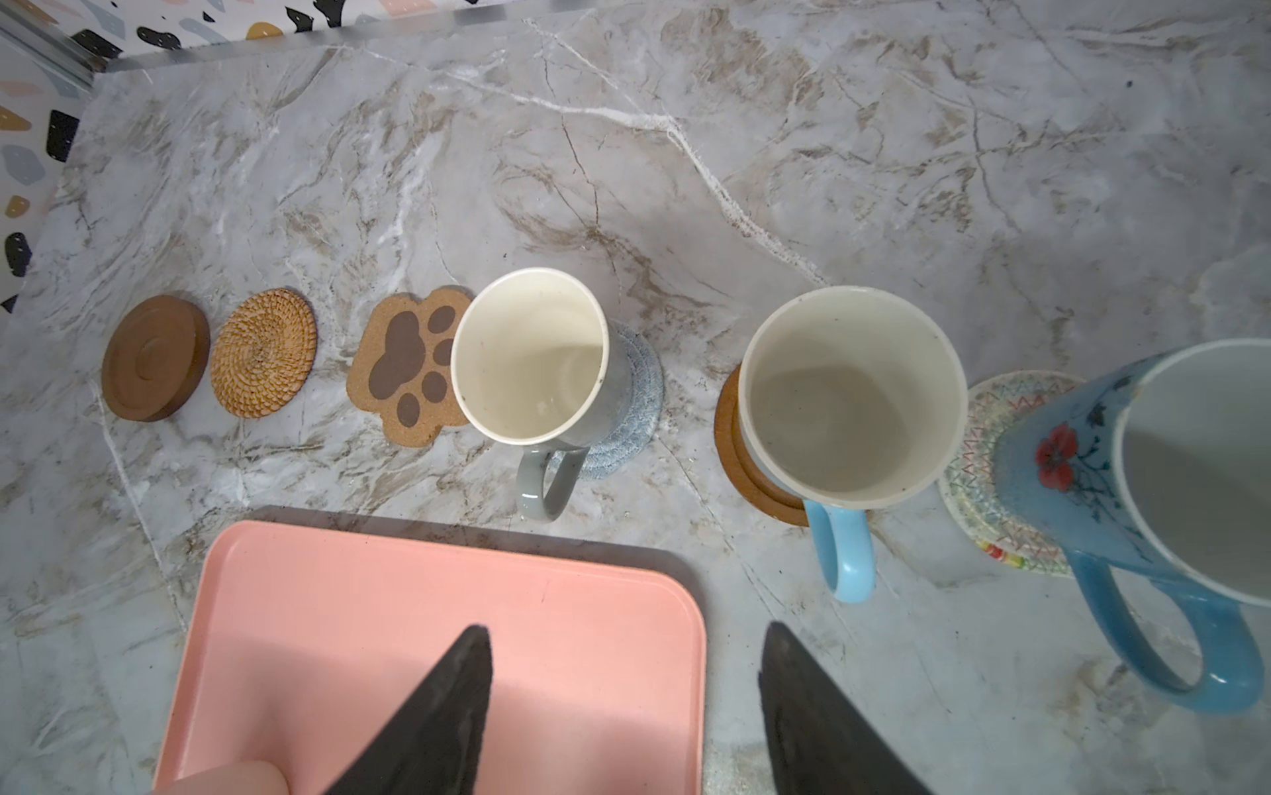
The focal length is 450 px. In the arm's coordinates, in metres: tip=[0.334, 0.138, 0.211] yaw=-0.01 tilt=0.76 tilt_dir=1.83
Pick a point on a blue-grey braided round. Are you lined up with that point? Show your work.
Blue-grey braided round: pixel (635, 416)
Going straight down, the gripper lands at: (697, 562)
Gap right in the picture ≈ -0.036 m
Gap up in the picture ≈ 0.088 m
Picture right, in the arm's axes = (cos(yaw), sin(yaw)) = (cos(-0.01), sin(-0.01)) = (1.000, -0.010)
Picture up, in the arm's axes = (-sin(yaw), cos(yaw)) = (0.010, 1.000)
Move = gap right · picture right + gap up · picture up = -0.036 · (1.000, -0.010) + 0.088 · (0.010, 1.000) = (-0.035, 0.088) m
New position = tip + move = (0.334, 0.138) + (-0.035, 0.088) = (0.299, 0.226) m
Length of the move = √((-0.035)² + 0.088²) = 0.095 m
Lined up (within 0.02 m)? 0.095 ≥ 0.02, so no
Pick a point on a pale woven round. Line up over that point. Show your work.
Pale woven round: pixel (984, 441)
Going straight down, the gripper lands at: (697, 562)
Gap right in the picture ≈ 0.164 m
Gap up in the picture ≈ 0.064 m
Picture right, in the arm's axes = (cos(yaw), sin(yaw)) = (cos(-0.01), sin(-0.01)) = (1.000, -0.010)
Picture up, in the arm's axes = (-sin(yaw), cos(yaw)) = (0.010, 1.000)
Move = gap right · picture right + gap up · picture up = 0.164 · (1.000, -0.010) + 0.064 · (0.010, 1.000) = (0.165, 0.062) m
New position = tip + move = (0.334, 0.138) + (0.165, 0.062) = (0.499, 0.200) m
Length of the move = √(0.165² + 0.062²) = 0.176 m
Already lined up (within 0.02 m)? 0.176 ≥ 0.02, so no
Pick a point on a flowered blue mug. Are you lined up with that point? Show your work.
Flowered blue mug: pixel (1073, 468)
Going straight down, the gripper lands at: (697, 562)
Gap right in the picture ≈ 0.152 m
Gap up in the picture ≈ 0.042 m
Picture right, in the arm's axes = (cos(yaw), sin(yaw)) = (cos(-0.01), sin(-0.01)) = (1.000, -0.010)
Picture up, in the arm's axes = (-sin(yaw), cos(yaw)) = (0.010, 1.000)
Move = gap right · picture right + gap up · picture up = 0.152 · (1.000, -0.010) + 0.042 · (0.010, 1.000) = (0.152, 0.040) m
New position = tip + move = (0.334, 0.138) + (0.152, 0.040) = (0.486, 0.178) m
Length of the move = √(0.152² + 0.040²) = 0.157 m
Lined up (within 0.02 m)? 0.157 ≥ 0.02, so no
